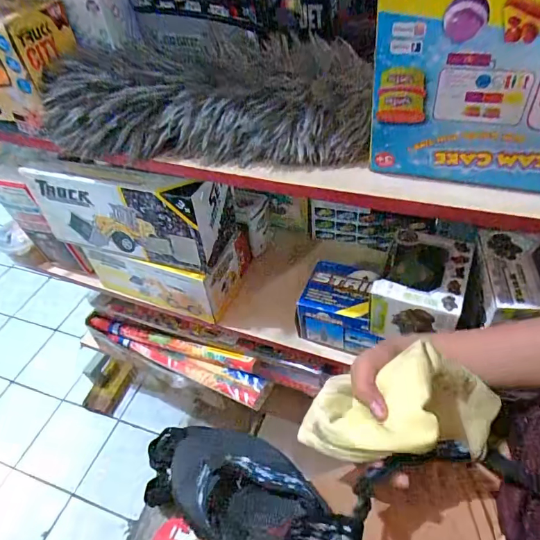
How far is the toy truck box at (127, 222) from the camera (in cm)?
61.0
